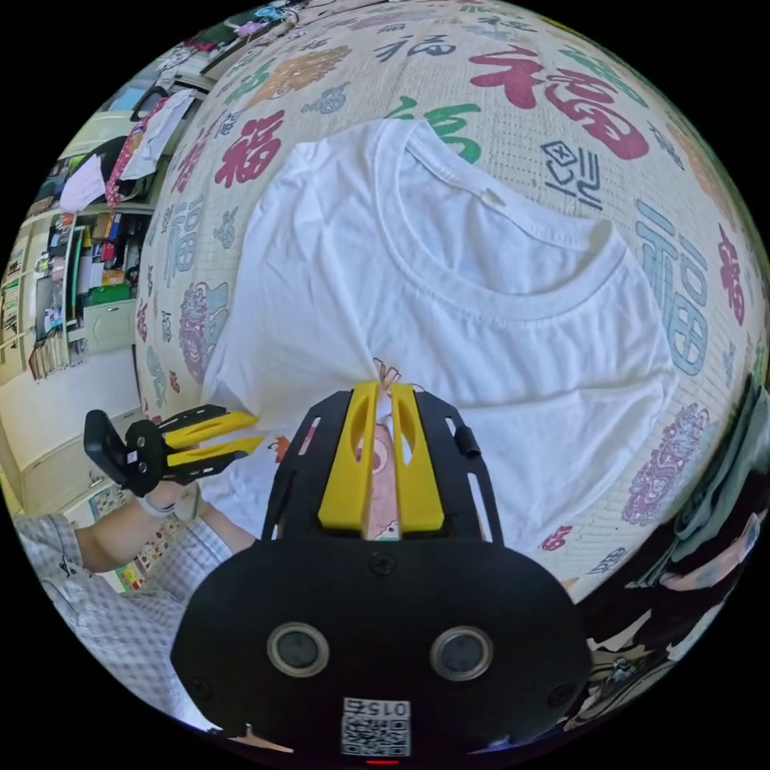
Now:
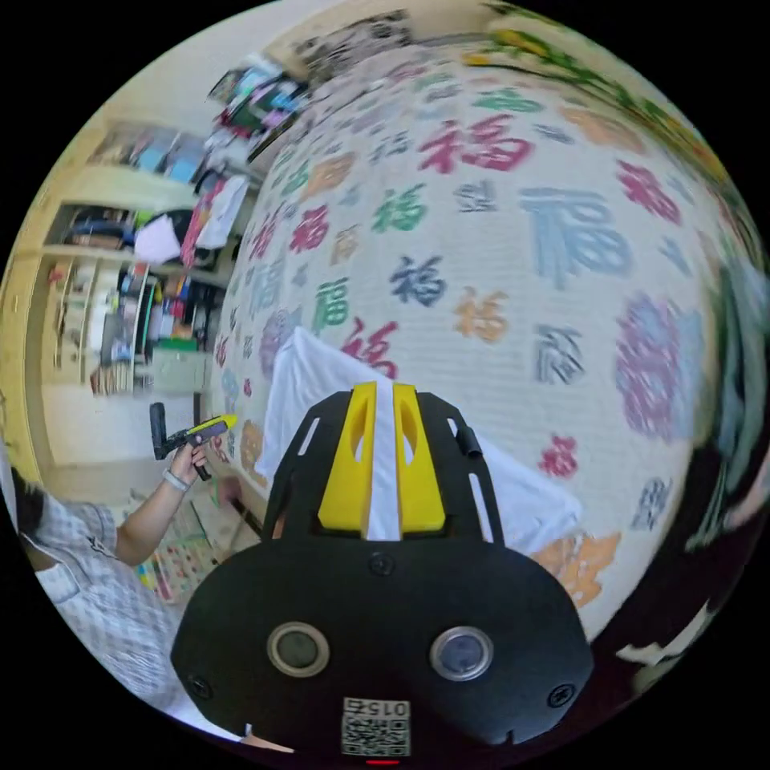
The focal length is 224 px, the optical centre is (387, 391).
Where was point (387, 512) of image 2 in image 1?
hidden
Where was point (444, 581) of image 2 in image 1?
on the gripper
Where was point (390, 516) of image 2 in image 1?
hidden
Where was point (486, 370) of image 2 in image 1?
[518, 464]
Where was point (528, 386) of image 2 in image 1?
[557, 486]
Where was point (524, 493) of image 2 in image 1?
hidden
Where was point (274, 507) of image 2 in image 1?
on the gripper
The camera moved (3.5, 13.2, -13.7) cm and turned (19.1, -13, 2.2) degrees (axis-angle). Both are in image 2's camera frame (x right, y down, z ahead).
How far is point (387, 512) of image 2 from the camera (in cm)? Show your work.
Match in image 1: hidden, so can't triangulate
Estimated depth ≈ 32.3 cm
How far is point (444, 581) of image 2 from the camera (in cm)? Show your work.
Match in image 1: it moves with the camera, so can't triangulate
Estimated depth ≈ 4.0 cm
